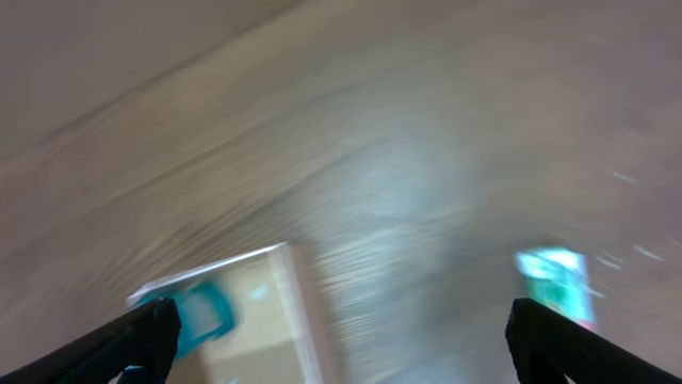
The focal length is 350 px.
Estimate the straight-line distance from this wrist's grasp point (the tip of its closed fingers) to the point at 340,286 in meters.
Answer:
0.374

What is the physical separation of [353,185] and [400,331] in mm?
197

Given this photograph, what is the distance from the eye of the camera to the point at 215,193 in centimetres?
51.6

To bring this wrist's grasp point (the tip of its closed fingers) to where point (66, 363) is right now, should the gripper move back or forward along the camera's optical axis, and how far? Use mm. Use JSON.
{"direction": "back", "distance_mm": 34}

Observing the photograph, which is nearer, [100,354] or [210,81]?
[100,354]

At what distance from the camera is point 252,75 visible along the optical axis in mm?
533

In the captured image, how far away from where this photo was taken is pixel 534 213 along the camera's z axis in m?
0.422

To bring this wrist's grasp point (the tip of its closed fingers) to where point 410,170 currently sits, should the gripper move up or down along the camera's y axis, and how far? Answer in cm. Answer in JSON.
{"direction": "up", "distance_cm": 6.2}

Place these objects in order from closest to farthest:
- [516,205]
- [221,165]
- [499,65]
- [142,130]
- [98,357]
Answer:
[98,357] < [516,205] < [499,65] < [221,165] < [142,130]

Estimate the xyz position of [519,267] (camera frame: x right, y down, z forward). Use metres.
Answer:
(0.220, 0.093, 0.416)

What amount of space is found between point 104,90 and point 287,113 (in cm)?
32.5

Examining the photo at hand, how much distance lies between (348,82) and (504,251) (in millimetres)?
307

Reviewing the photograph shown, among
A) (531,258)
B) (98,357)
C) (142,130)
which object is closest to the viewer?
(98,357)

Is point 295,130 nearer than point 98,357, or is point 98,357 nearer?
point 98,357

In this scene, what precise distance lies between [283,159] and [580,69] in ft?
1.332

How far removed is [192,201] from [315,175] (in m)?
0.196

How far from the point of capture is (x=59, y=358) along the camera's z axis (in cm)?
6.2

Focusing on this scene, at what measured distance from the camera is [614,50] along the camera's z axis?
430 mm

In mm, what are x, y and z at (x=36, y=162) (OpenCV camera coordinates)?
(-526, -49, 597)

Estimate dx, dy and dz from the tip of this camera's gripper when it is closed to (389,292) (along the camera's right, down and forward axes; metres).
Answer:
(0.066, 0.096, 0.349)

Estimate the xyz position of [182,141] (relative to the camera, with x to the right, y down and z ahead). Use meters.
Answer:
(-0.244, -0.077, 0.541)

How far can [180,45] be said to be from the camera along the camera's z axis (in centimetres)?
54.1

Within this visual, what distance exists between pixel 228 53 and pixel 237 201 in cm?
23.7

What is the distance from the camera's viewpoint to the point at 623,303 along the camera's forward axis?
15.32 inches

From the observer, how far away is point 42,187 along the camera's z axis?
0.587 m

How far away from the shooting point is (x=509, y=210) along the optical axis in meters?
0.428
